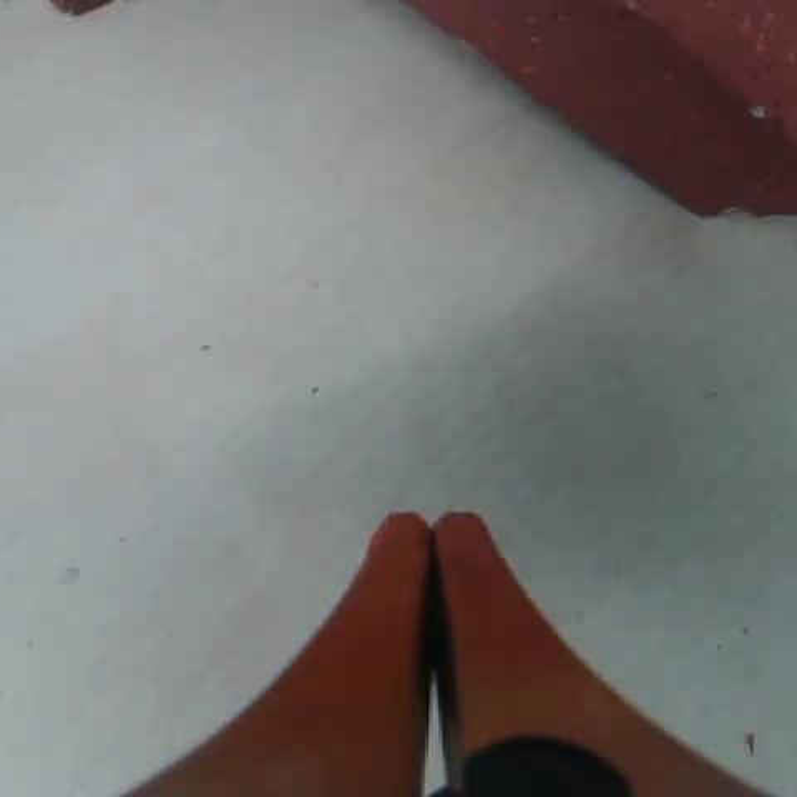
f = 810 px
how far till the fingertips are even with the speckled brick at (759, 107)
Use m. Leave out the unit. 0.071
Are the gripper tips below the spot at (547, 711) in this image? no
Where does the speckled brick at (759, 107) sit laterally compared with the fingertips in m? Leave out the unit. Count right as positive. 0.065
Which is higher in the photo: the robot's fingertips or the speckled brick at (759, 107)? the speckled brick at (759, 107)
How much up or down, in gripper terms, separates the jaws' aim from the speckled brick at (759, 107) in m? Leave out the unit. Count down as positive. -0.062
